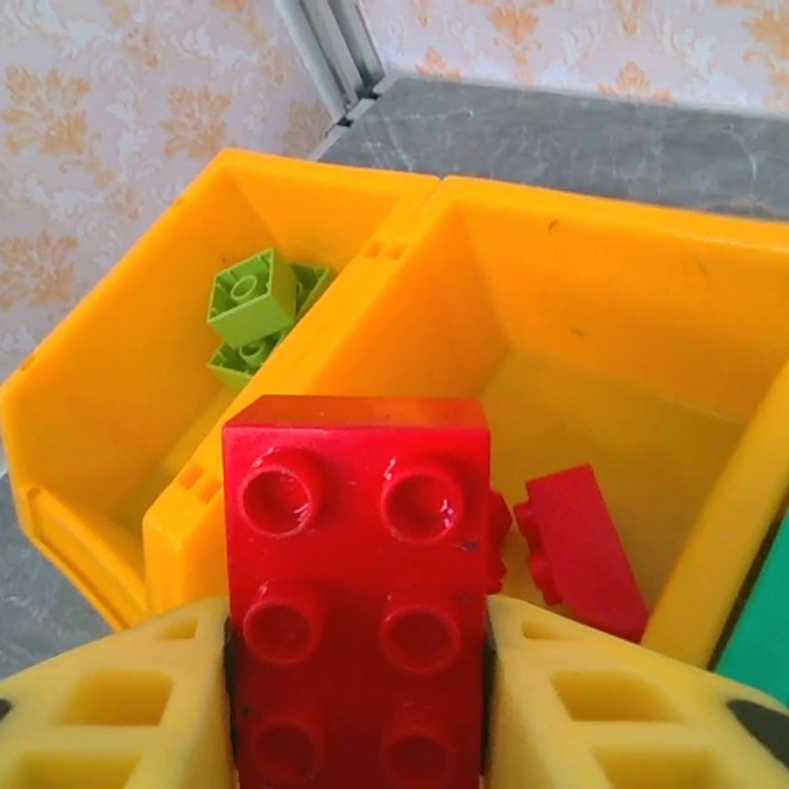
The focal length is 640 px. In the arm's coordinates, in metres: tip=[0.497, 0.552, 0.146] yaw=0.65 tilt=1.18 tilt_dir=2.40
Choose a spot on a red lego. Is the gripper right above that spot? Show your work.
Red lego: pixel (359, 543)
Going straight down, the gripper lands at: (367, 630)
Gap right in the picture ≈ 0.008 m
Gap up in the picture ≈ 0.001 m
Picture right, in the arm's axes = (cos(yaw), sin(yaw)) = (cos(0.65), sin(0.65)) = (0.796, 0.605)
Picture up, in the arm's axes = (-sin(yaw), cos(yaw)) = (-0.605, 0.796)
Move = gap right × picture right + gap up × picture up = 0.008 × (0.796, 0.605) + 0.001 × (-0.605, 0.796) = (0.006, 0.006) m
Goal = tip + move = (0.497, 0.552) + (0.006, 0.006) = (0.503, 0.558) m
Length of the move = √(0.006² + 0.006²) = 0.008 m
Lined up (within 0.02 m)? 0.008 < 0.02, so yes
